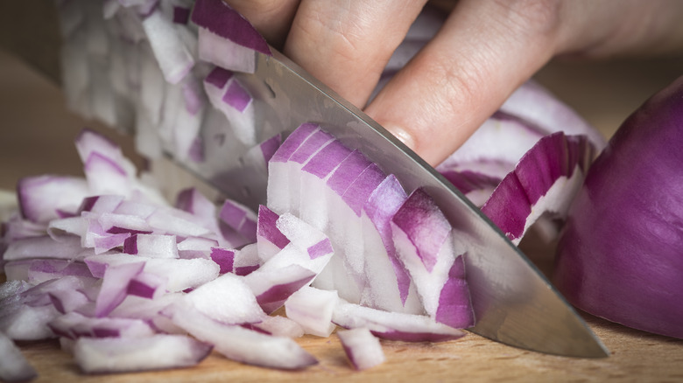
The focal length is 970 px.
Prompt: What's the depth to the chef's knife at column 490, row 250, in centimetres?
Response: About 21.6 centimeters from the camera.

